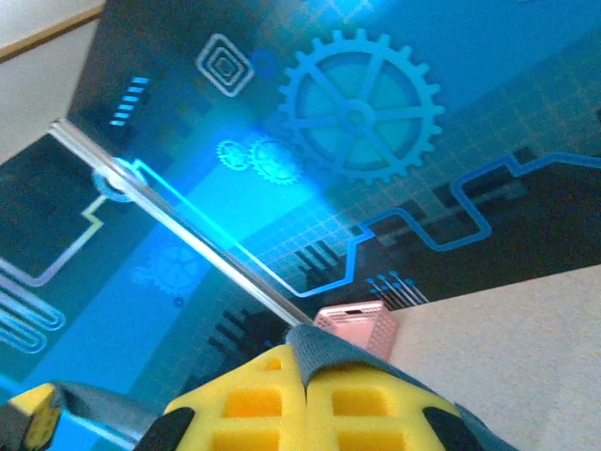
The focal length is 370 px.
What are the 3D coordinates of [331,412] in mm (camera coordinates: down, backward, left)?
(31, -61, -5)

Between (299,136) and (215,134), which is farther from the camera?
(215,134)

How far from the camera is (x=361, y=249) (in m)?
0.872

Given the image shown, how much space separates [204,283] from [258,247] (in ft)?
0.624

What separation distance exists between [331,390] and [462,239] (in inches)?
29.31

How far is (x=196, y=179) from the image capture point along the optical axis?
902 millimetres

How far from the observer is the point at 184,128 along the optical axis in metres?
0.795

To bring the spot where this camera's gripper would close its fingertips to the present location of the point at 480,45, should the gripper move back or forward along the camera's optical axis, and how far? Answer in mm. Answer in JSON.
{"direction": "forward", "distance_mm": 402}

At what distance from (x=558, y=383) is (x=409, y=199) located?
0.390 meters

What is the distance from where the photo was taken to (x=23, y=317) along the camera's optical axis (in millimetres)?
752

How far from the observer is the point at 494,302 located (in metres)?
0.774

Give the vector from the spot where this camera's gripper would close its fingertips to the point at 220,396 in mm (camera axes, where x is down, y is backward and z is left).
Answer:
(-4, 26, 16)

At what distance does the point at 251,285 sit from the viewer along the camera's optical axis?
3.629 ft

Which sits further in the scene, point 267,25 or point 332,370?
point 267,25

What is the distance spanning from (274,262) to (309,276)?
105 mm

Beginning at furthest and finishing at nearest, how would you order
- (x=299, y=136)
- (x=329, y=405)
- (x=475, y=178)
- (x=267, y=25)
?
1. (x=299, y=136)
2. (x=475, y=178)
3. (x=267, y=25)
4. (x=329, y=405)

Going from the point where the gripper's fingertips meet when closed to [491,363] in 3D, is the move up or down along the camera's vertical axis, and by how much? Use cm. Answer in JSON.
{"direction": "down", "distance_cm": 21.8}

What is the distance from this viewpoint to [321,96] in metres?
0.633

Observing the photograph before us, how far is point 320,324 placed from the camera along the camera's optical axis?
1084 mm

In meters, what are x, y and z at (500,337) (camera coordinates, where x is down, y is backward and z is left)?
(0.211, -0.709, -0.387)

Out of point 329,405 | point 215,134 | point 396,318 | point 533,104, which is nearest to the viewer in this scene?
point 329,405

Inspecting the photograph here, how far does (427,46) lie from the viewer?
519 mm

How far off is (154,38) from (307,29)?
0.975 feet

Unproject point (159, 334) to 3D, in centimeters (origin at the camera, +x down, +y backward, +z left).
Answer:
(26.3, -91.8, 35.8)

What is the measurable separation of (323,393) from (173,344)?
37.93 inches

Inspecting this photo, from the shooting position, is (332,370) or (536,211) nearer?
(332,370)

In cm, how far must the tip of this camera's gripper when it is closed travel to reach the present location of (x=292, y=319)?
110.9
